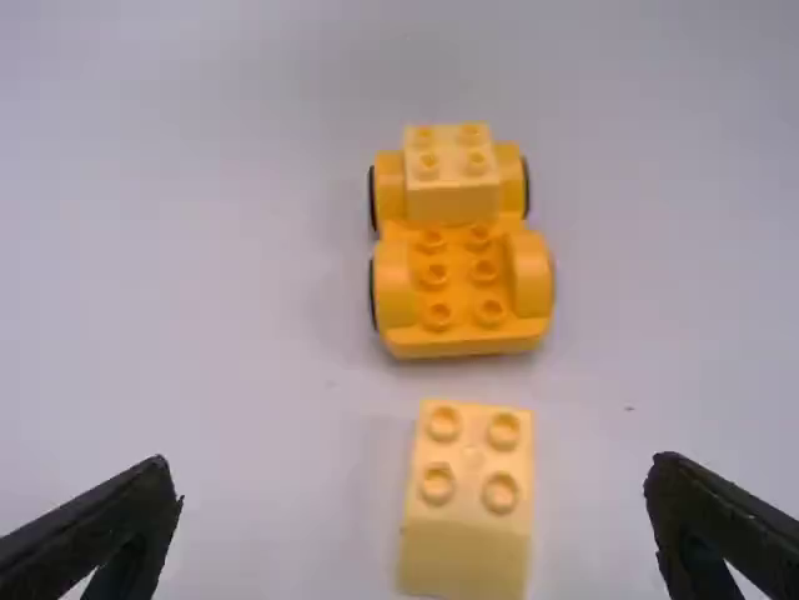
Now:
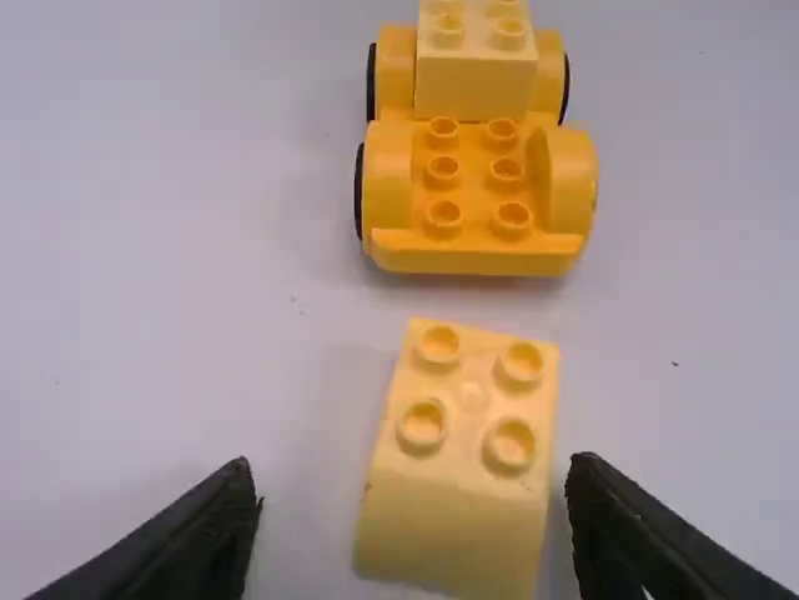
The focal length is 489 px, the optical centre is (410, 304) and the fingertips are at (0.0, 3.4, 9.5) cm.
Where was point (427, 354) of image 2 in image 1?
[435, 428]
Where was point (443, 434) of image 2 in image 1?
[452, 488]
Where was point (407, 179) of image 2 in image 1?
[408, 288]
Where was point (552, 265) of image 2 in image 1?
[525, 343]
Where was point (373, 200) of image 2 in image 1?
[384, 307]
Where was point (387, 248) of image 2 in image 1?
[398, 342]
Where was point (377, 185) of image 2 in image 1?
[386, 296]
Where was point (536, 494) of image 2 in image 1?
[522, 526]
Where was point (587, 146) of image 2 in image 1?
[542, 247]
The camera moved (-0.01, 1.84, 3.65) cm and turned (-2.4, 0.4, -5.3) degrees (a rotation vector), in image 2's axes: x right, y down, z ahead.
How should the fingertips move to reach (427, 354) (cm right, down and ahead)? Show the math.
Same point in image 1: (435, 428)
Lens distortion: small
Corrected for the turn = (435, 428) rotated by (2.4, -0.4, 5.3) degrees = (421, 408)
Shift in y = 408 − 354 = 54 px
Pixels from centre = 408 − 304 = 104 px
Depth = (focal length × move down − pixels from centre × move ahead) ÷ shift = (489 × 1.84 − 104 × 3.65) ÷ 54 = (899.76 − 379.6) ÷ 54 = 520.16 ÷ 54 = 9.6 cm
Right of the camera = (x − centre x) × depth ÷ focal length = (427 − 410) × 9.6 ÷ 489 = 0.3 cm
Down from the camera = (y − centre y) × depth ÷ focal length = (354 − 304) × 9.6 ÷ 489 = 1.0 cm
Offset = (right, down, depth) − fingertips = (0.3, 1.0, 9.6) − (0.0, 3.4, 9.5) = (0.3, -2.4, 0.1) cm
Between the fingers? no
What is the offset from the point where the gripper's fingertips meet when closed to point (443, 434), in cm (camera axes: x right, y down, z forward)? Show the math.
Same point in image 1: (452, 488)
Lens distortion: small
Corrected for the turn = (452, 488) rotated by (2.4, -0.4, 5.3) degrees = (432, 468)
Shift in y = 468 − 434 = 34 px
Pixels from centre = 468 − 304 = 164 px
Depth = (focal length × move down − pixels from centre × move ahead) ÷ shift = (489 × 1.84 − 164 × 3.65) ÷ 34 = (899.76 − 598.6) ÷ 34 = 301.16 ÷ 34 = 8.9 cm
Right of the camera = (x − centre x) × depth ÷ focal length = (443 − 410) × 8.9 ÷ 489 = 0.6 cm
Down from the camera = (y − centre y) × depth ÷ focal length = (434 − 304) × 8.9 ÷ 489 = 2.4 cm
Offset = (right, down, depth) − fingertips = (0.6, 2.4, 8.9) − (0.0, 3.4, 9.5) = (0.6, -1.0, -0.6) cm
Between the fingers? maybe
